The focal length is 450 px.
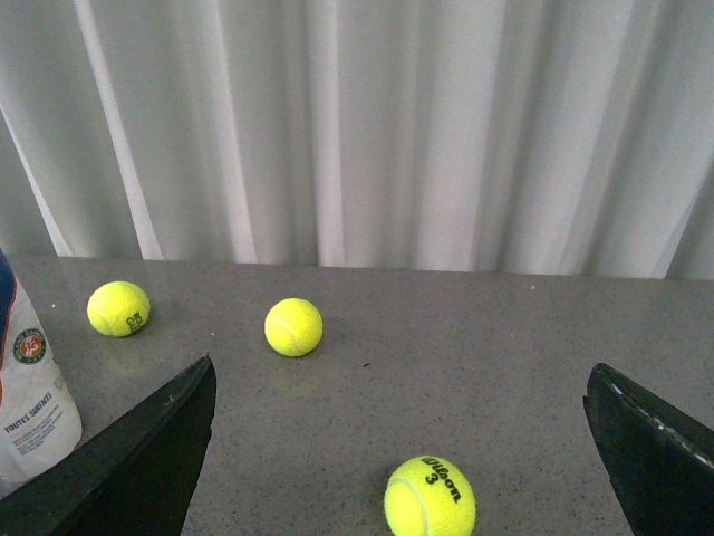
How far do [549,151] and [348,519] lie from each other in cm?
53.5

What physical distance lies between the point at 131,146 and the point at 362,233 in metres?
0.347

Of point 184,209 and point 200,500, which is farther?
point 184,209

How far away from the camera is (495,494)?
372 mm

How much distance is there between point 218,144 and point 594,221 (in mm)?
574

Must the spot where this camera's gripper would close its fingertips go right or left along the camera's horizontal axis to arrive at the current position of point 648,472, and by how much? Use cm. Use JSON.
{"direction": "right", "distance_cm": 4.5}

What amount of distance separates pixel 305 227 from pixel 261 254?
81 mm

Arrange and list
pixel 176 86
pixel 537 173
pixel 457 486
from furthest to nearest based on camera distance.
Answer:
1. pixel 537 173
2. pixel 176 86
3. pixel 457 486

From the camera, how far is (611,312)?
61.1cm

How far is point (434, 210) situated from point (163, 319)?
412 mm

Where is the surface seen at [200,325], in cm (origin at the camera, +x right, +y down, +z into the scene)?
(-20.3, 6.8, 57.4)

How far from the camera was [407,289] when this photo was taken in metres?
0.653

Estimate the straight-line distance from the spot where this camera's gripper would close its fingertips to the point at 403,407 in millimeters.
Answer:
377

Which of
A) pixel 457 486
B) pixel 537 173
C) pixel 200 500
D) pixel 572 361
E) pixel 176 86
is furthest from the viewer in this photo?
pixel 537 173

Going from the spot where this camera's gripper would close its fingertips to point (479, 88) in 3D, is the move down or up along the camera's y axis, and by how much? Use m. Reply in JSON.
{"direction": "up", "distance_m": 0.257}

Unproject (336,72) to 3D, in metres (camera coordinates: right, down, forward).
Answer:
(-0.026, -0.252, 0.555)

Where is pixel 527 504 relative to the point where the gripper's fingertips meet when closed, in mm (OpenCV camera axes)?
(133, 169, 264)

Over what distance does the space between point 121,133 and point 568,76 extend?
1.948ft

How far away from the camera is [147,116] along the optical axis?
0.597 m

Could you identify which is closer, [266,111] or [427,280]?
[266,111]

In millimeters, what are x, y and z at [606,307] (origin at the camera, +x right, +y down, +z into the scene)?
(350, 48, 622)

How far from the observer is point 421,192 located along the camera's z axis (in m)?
0.664

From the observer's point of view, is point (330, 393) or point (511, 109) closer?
point (330, 393)

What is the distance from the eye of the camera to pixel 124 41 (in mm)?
544

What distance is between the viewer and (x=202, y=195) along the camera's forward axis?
687 mm

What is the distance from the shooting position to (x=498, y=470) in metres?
0.392

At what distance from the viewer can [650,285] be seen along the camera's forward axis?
0.672 meters
